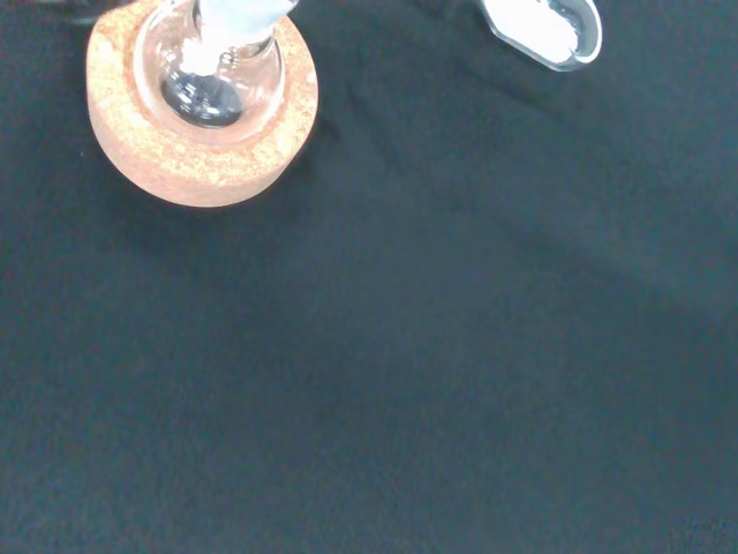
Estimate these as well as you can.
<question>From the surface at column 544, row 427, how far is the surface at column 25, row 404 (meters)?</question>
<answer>That's roughly 0.201 m.</answer>
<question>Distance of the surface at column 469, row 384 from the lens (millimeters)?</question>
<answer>Roughly 293 mm from the viewpoint.</answer>
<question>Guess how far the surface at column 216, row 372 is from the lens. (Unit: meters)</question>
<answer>Close to 0.256 m.</answer>
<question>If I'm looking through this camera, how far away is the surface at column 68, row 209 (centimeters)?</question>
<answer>That's 24.7 cm.</answer>
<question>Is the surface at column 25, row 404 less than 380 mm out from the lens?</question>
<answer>yes</answer>
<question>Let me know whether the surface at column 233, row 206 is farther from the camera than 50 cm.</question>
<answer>no</answer>
